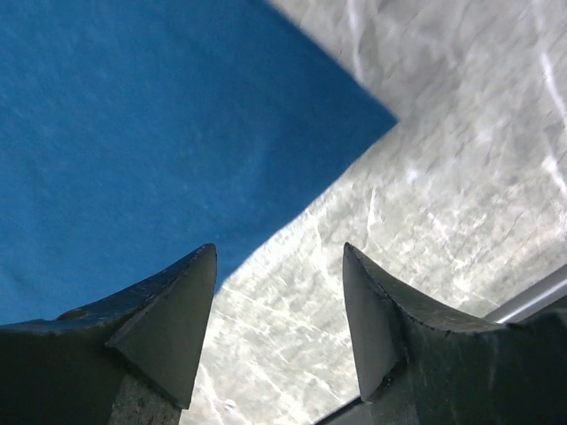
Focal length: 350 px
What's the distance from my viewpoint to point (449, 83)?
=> 15.0 centimeters
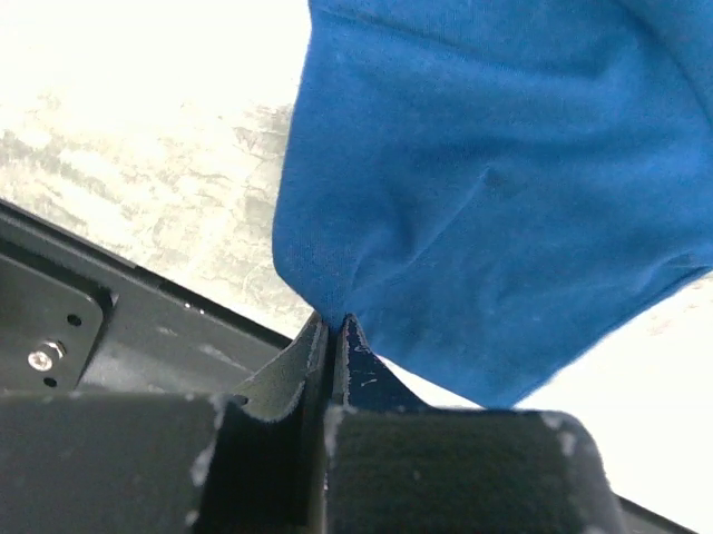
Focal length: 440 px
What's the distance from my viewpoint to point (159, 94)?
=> 15.2 centimeters
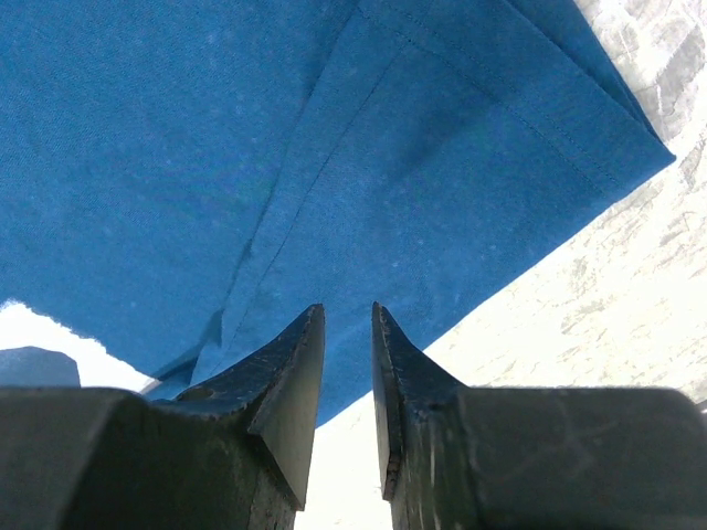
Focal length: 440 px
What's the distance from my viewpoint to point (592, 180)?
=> 17.5 centimeters
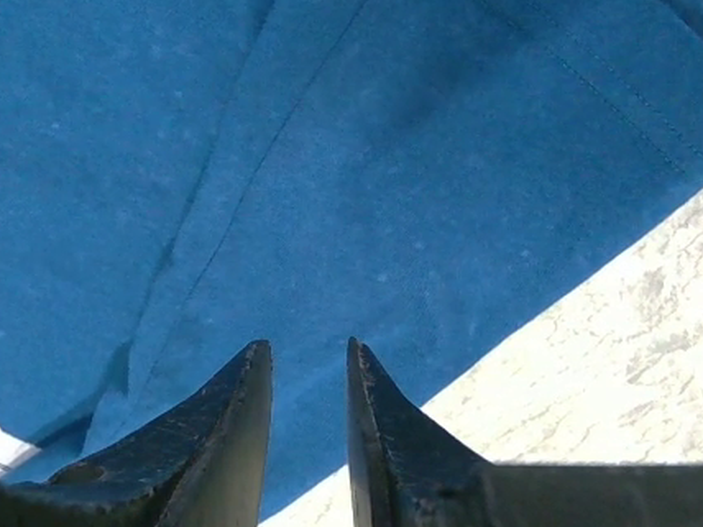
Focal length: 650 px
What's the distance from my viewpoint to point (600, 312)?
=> 22.5 centimeters
